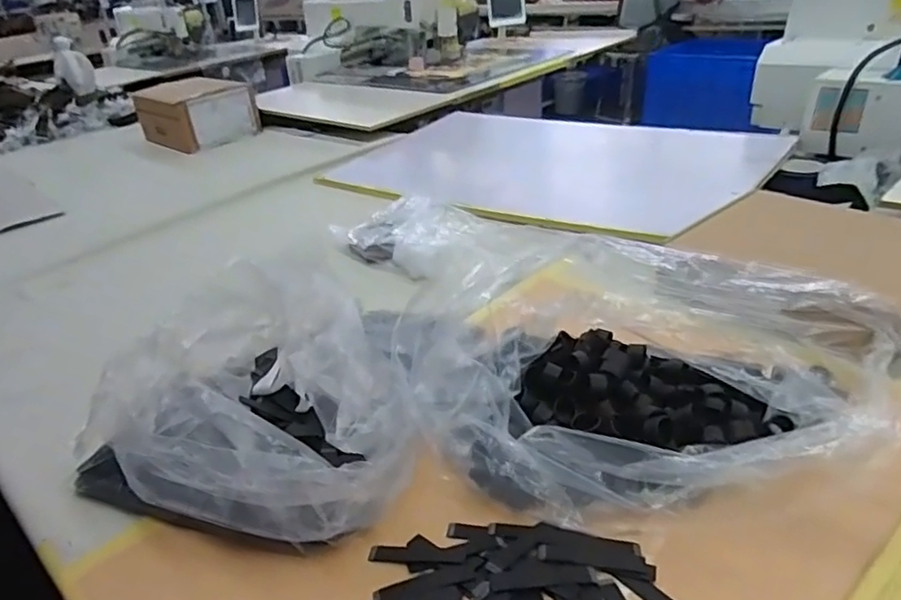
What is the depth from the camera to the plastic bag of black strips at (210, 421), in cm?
69.7
